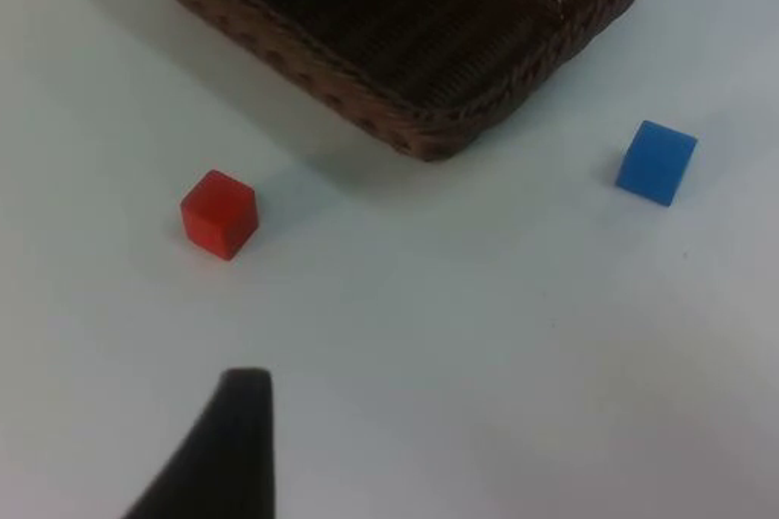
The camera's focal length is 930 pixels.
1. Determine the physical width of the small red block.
3.8 cm
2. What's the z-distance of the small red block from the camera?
46.6 cm
